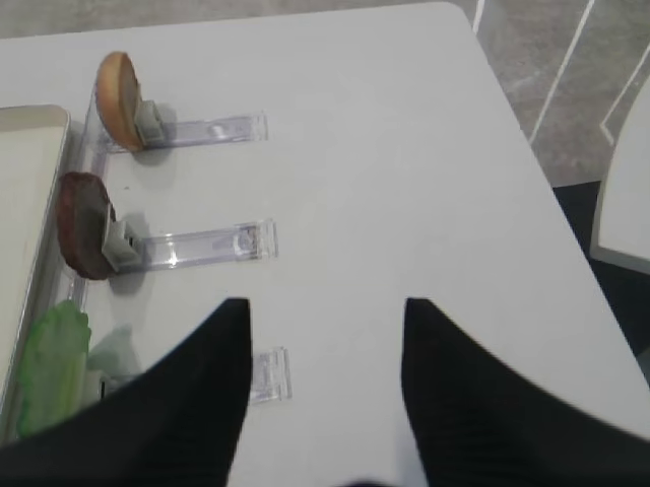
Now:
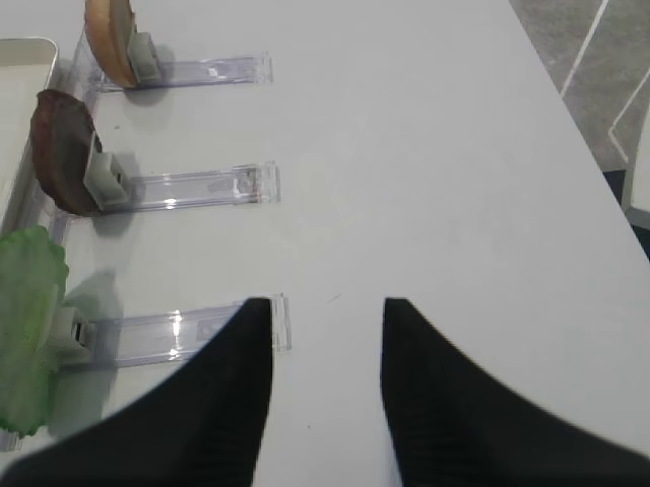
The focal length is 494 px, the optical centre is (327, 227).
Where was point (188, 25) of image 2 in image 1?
[188, 84]
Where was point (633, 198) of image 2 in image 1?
[600, 237]
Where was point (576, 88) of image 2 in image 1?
[560, 98]
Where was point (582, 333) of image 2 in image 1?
[549, 375]
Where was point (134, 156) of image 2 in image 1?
[144, 217]
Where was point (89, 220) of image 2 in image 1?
[106, 281]
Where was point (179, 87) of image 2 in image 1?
[181, 147]
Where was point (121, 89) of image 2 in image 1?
[128, 151]
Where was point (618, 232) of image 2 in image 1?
[581, 278]
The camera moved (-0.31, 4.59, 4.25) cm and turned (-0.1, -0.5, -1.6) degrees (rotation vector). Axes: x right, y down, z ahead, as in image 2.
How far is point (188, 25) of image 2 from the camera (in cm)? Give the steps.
Match in image 1: (188, 84)
Lens distortion: small
Corrected for the turn = (188, 84) rotated by (0.1, 0.5, 1.6) degrees = (197, 80)
Disparity in y = 80 - 25 = 55 px
Pixels from centre = 80 - 227 = -147 px
Depth = (focal length * move down - pixels from centre * move ahead) / disparity = (494 * 4.59 - (-147) * 4.25) / 55 = (2267.46 - (-624.75)) / 55 = 2892.21 / 55 = 52.6 cm
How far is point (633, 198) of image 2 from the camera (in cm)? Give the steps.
Match in image 1: (600, 237)
Lens distortion: small
Corrected for the turn = (600, 237) rotated by (0.1, 0.5, 1.6) degrees = (605, 244)
Disparity in y = 244 - 198 = 46 px
Pixels from centre = 244 - 227 = 17 px
Depth = (focal length * move down - pixels from centre * move ahead) / disparity = (494 * 4.59 - 17 * 4.25) / 46 = (2267.46 - 72.25) / 46 = 2195.21 / 46 = 47.7 cm
